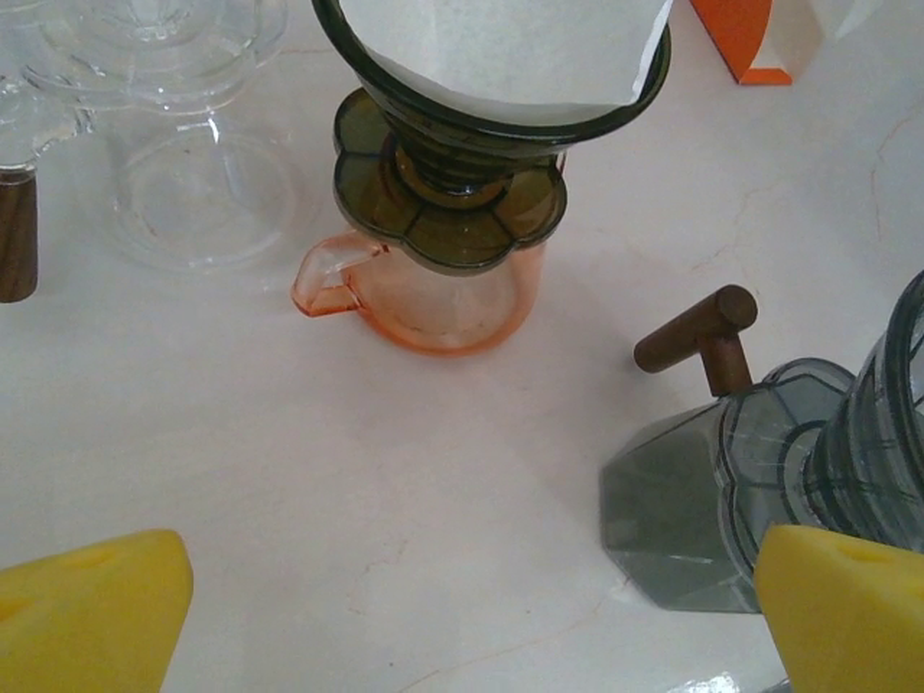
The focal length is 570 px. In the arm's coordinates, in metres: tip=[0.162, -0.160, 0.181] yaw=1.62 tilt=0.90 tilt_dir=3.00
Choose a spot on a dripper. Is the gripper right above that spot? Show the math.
Dripper: pixel (448, 130)
Spot straight below the gripper: (382, 586)
Error right in the image ≈ -0.003 m
Error up in the image ≈ 0.102 m
Image right, in the arm's axes = (cos(yaw), sin(yaw)) = (cos(1.62), sin(1.62)) = (-0.049, 0.999)
Image up, in the arm's axes = (-sin(yaw), cos(yaw)) = (-0.999, -0.049)
Move = error right × image right + error up × image up = -0.003 × (-0.049, 0.999) + 0.102 × (-0.999, -0.049) = (-0.102, -0.008) m
New position = tip + move = (0.162, -0.160) + (-0.102, -0.008) = (0.060, -0.168) m
Distance to move = √((-0.102)² + (-0.008)²) = 0.102 m
Lined up (within 0.02 m)? 0.102 ≥ 0.02, so no
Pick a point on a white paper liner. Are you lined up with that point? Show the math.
White paper liner: pixel (506, 44)
Spot straight below the gripper: (382, 586)
Error right in the image ≈ 0.022 m
Error up in the image ≈ 0.170 m
Image right, in the arm's axes = (cos(yaw), sin(yaw)) = (cos(1.62), sin(1.62)) = (-0.049, 0.999)
Image up, in the arm's axes = (-sin(yaw), cos(yaw)) = (-0.999, -0.049)
Move = error right × image right + error up × image up = 0.022 × (-0.049, 0.999) + 0.170 × (-0.999, -0.049) = (-0.171, 0.014) m
New position = tip + move = (0.162, -0.160) + (-0.171, 0.014) = (-0.009, -0.146) m
Distance to move = √((-0.171)² + 0.014²) = 0.172 m
Lined up (within 0.02 m)? 0.172 ≥ 0.02, so no
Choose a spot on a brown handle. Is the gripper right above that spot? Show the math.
Brown handle: pixel (698, 329)
Spot straight below the gripper: (382, 586)
Error right in the image ≈ 0.121 m
Error up in the image ≈ 0.097 m
Image right, in the arm's axes = (cos(yaw), sin(yaw)) = (cos(1.62), sin(1.62)) = (-0.049, 0.999)
Image up, in the arm's axes = (-sin(yaw), cos(yaw)) = (-0.999, -0.049)
Move = error right × image right + error up × image up = 0.121 × (-0.049, 0.999) + 0.097 × (-0.999, -0.049) = (-0.103, 0.116) m
New position = tip + move = (0.162, -0.160) + (-0.103, 0.116) = (0.059, -0.044) m
Distance to move = √((-0.103)² + 0.116²) = 0.155 m
Lined up (within 0.02 m)? 0.155 ≥ 0.02, so no
